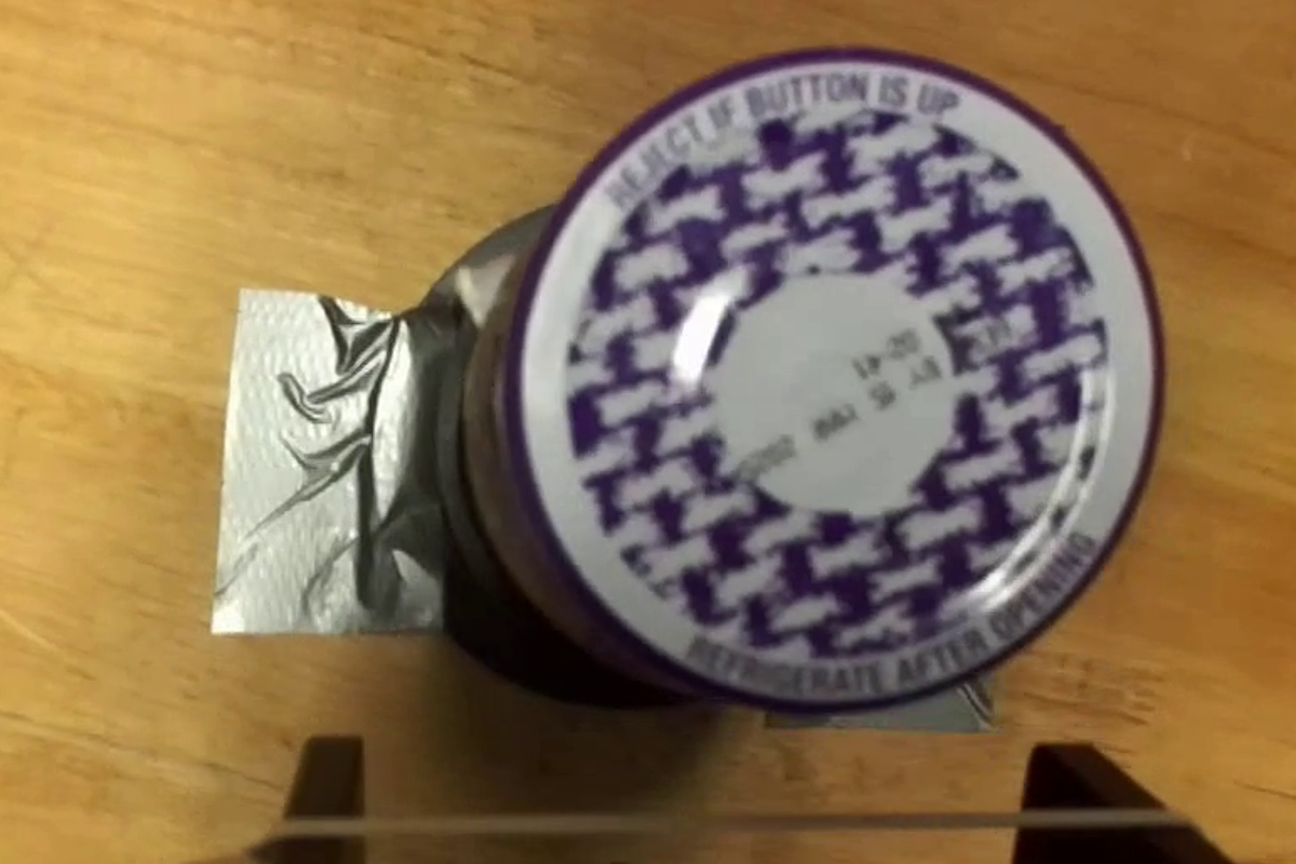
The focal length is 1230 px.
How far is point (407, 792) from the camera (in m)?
0.256
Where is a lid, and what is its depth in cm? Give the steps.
Pixel: (829, 417)
Edge pixels: (542, 529), (1129, 229)
Size in the image = √((1129 − 542)² + (529 − 229)²) = 659 px
Actual size ≈ 6.2 cm
Depth = focal length × actual size ÷ size in the image = 1230 × 6.2 ÷ 659 = 11.6 cm
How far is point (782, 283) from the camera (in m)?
0.117
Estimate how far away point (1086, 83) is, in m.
0.246
